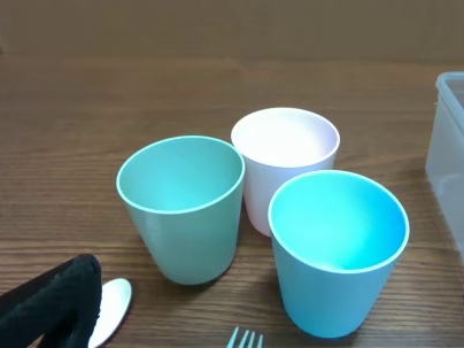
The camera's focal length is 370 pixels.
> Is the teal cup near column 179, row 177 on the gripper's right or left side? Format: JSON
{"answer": "left"}
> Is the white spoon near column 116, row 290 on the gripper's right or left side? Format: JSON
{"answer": "left"}
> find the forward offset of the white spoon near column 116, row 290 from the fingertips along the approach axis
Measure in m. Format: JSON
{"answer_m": 0.109}
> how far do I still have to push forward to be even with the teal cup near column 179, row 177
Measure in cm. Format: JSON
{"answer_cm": 16.5}
